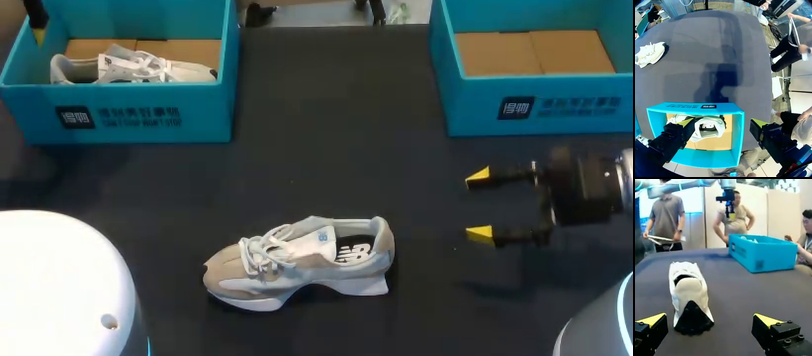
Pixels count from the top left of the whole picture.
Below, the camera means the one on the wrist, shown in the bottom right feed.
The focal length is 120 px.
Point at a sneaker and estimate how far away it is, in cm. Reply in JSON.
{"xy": [687, 295], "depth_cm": 21.6}
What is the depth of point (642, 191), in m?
1.447
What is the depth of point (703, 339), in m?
0.223
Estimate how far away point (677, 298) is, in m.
0.221
